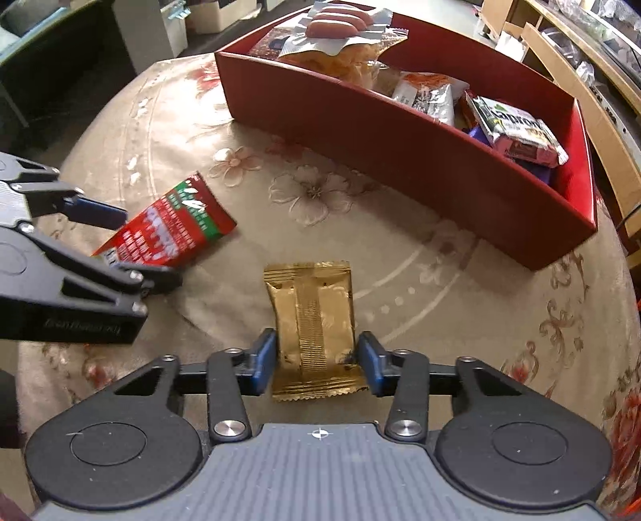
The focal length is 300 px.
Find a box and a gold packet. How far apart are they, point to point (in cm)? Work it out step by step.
Box: at (428, 160), depth: about 15.5 cm
Gold packet: at (310, 295), depth: about 14.0 cm
Gap across the image: about 10.0 cm
Depth gap = 15.5 - 14.0 = 1.5 cm
Straight-line distance = sqrt(gap across the image^2 + depth gap^2) = sqrt(10.0^2 + 1.5^2) = 10.1 cm
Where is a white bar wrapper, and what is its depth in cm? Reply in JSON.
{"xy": [297, 42], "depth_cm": 16.0}
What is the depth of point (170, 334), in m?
0.16
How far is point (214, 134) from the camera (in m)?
0.22
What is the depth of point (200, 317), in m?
0.17
